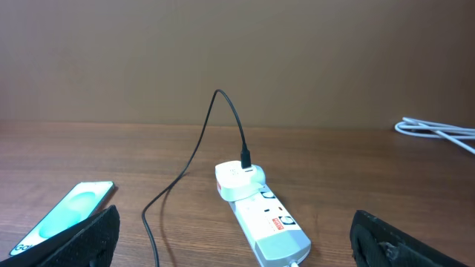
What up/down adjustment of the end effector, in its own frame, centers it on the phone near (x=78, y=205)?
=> The gripper should go 18.5 centimetres down.
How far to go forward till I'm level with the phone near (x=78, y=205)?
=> The phone near (x=78, y=205): 21.7 centimetres.
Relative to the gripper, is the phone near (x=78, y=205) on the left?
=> Yes.
